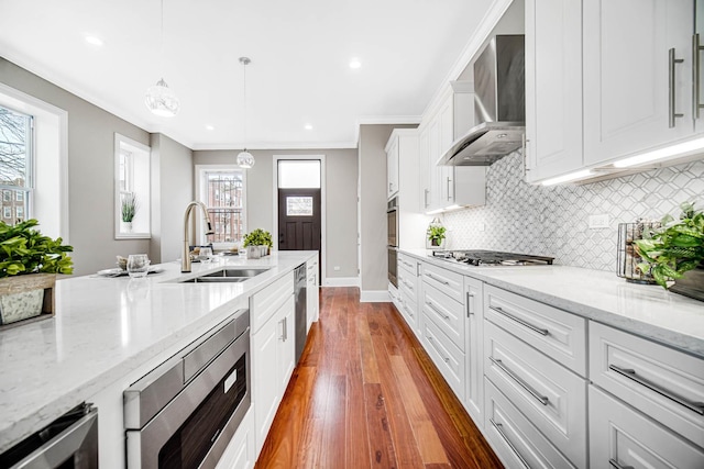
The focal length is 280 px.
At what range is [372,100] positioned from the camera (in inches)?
162

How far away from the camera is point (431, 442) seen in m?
1.50

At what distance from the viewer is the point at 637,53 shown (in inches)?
38.1

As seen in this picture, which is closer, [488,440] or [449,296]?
[488,440]

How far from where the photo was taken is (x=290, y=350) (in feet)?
6.73

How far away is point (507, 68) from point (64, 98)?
4.98 m

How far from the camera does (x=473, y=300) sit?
157 centimetres

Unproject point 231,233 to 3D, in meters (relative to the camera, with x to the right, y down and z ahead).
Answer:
(-2.70, -0.02, 6.33)

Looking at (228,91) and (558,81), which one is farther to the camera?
(228,91)

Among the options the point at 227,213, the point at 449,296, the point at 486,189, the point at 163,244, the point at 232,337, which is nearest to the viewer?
the point at 232,337

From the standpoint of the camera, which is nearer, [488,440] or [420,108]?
[488,440]

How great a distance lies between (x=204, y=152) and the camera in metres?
6.29

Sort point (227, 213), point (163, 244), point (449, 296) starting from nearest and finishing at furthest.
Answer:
point (449, 296), point (163, 244), point (227, 213)

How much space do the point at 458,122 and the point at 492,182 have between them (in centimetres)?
65

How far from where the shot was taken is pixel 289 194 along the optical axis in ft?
20.4

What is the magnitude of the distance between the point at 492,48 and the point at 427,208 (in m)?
2.03

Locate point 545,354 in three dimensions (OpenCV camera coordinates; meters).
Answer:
(0.68, 0.43, 1.00)

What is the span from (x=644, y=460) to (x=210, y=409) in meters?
1.13

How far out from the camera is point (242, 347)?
42.8 inches

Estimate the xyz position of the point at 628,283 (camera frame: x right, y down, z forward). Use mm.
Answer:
(1101, 197, 1124)

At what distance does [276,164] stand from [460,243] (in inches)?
172

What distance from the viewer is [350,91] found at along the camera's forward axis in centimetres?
387

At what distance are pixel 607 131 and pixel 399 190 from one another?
2.99m
